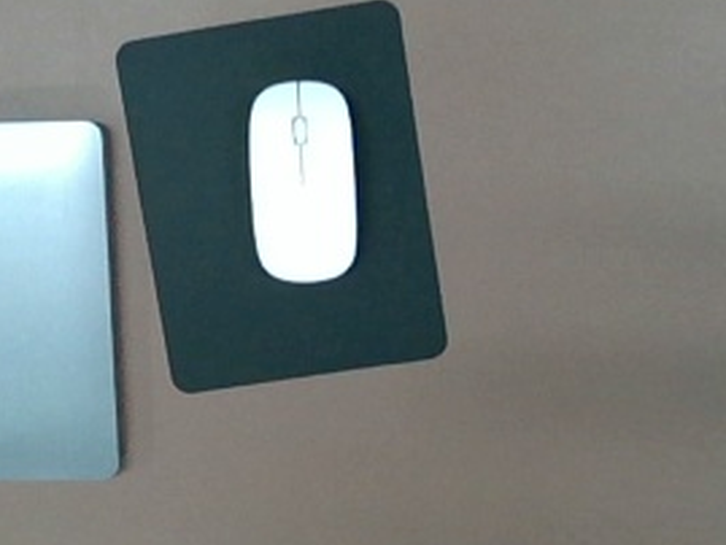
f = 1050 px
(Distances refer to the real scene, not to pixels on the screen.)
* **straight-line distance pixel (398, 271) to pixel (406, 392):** 2.9 inches
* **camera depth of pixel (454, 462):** 24.7 inches
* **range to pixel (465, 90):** 23.5 inches
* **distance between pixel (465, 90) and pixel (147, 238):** 8.0 inches
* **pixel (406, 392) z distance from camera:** 24.5 inches
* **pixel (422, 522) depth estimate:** 24.9 inches
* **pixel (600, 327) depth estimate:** 24.3 inches
